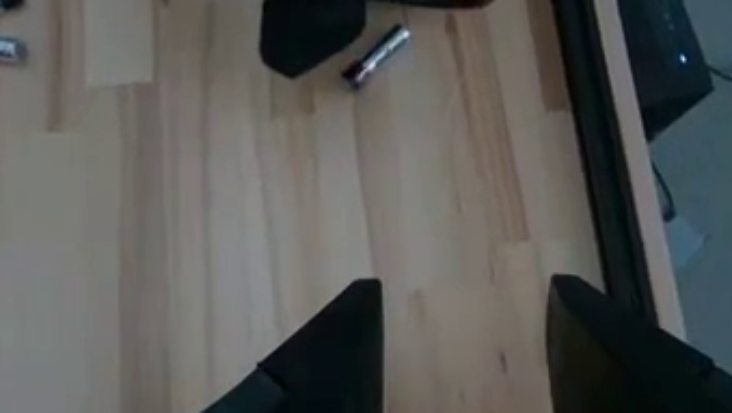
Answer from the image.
i need the depth for the spot at (x=329, y=329) 8.7 cm
What's the distance to the spot at (x=355, y=312) from the camera position? 9.2 cm
How far away from the viewer does the spot at (x=499, y=334) sit? 39.5 cm
